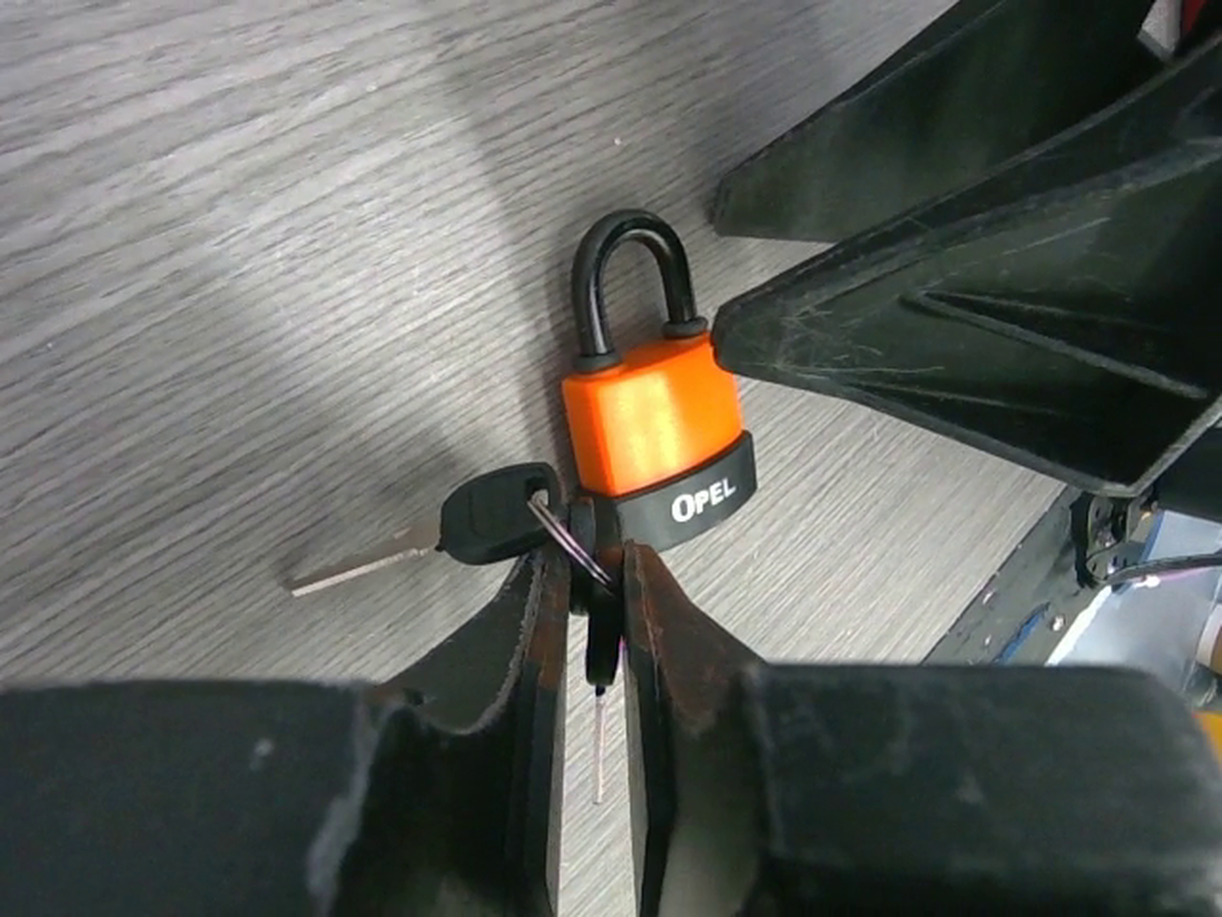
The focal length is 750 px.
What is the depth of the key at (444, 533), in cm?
14.1
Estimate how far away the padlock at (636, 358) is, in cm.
16.3
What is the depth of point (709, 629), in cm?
9.6
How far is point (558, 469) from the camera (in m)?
0.17
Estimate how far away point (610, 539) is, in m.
0.14
